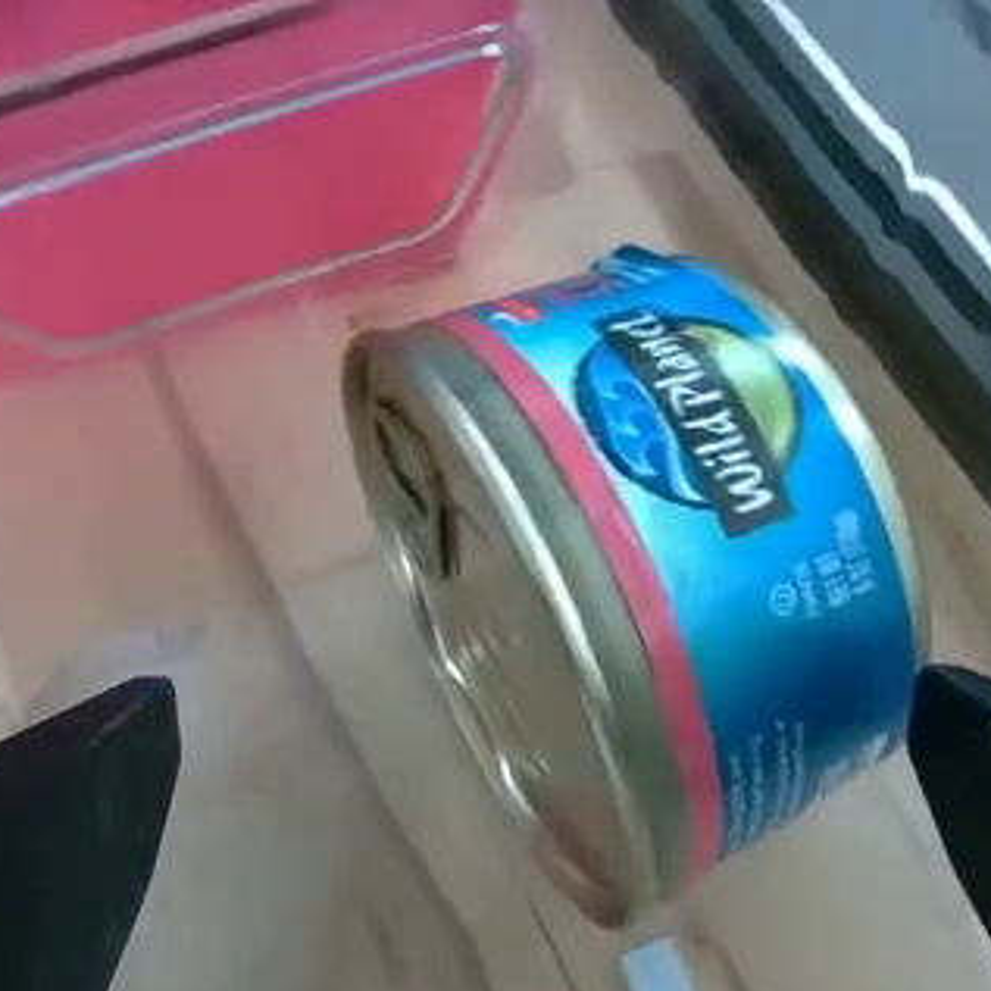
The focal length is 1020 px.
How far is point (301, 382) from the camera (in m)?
0.21
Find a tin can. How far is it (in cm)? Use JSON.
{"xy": [626, 479], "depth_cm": 10.2}
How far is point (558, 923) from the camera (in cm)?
16.7
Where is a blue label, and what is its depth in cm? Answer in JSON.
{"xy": [704, 417], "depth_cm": 10.5}
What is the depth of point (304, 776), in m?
0.18
